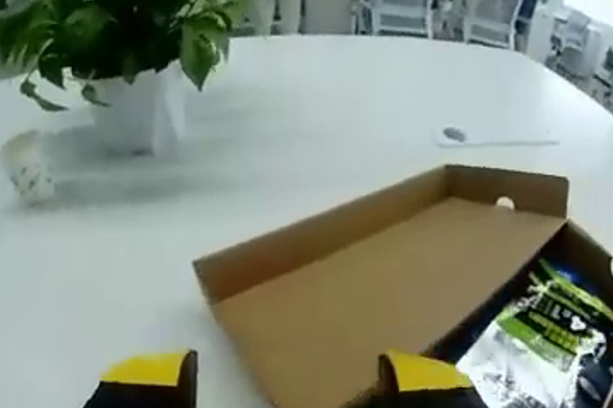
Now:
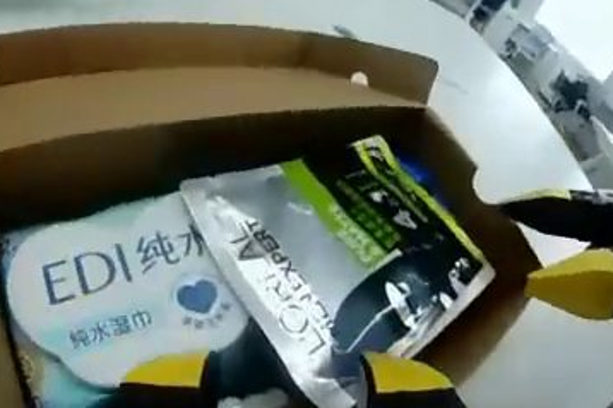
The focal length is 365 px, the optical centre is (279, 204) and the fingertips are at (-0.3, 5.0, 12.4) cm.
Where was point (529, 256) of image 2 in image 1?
out of view
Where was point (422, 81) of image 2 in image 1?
[560, 197]
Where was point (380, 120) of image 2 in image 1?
[542, 249]
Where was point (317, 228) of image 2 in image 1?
[534, 360]
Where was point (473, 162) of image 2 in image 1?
[608, 252]
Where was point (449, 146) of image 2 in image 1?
[589, 246]
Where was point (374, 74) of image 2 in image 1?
[518, 198]
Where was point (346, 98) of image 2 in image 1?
[517, 245]
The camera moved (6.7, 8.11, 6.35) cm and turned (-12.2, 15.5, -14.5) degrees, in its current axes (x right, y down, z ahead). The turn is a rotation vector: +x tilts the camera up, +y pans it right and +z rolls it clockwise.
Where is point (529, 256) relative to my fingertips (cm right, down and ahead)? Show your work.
In image 1: out of view, so can't triangulate
Estimated depth ~ 19.9 cm
Right of the camera ~ 16.7 cm
Down from the camera ~ 3.5 cm
From the fingertips = (right, down, depth) - fingertips = (16.7, 3.5, 19.9) - (-0.3, 5.0, 12.4) = (17.0, -1.5, 7.5) cm
Is that point where the fingertips would close? no
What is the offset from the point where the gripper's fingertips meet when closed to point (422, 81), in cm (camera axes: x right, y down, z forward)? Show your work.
In image 1: (560, 197)
Lens distortion: too large to triangulate
Estimated depth ~ 25.5 cm
Right of the camera ~ 11.0 cm
Down from the camera ~ -9.5 cm
From the fingertips = (right, down, depth) - fingertips = (11.0, -9.5, 25.5) - (-0.3, 5.0, 12.4) = (11.3, -14.5, 13.1) cm
Is that point where the fingertips would close? no
